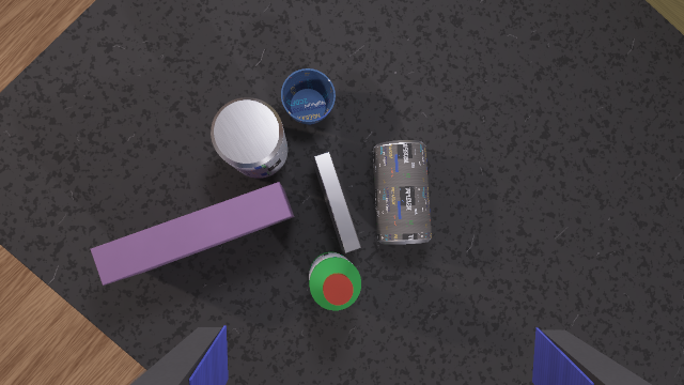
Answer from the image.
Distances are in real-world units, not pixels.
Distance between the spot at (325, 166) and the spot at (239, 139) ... 10.4cm
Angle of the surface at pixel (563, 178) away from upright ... 90°
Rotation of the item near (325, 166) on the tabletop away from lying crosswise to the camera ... 72°
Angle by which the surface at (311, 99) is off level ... 0°
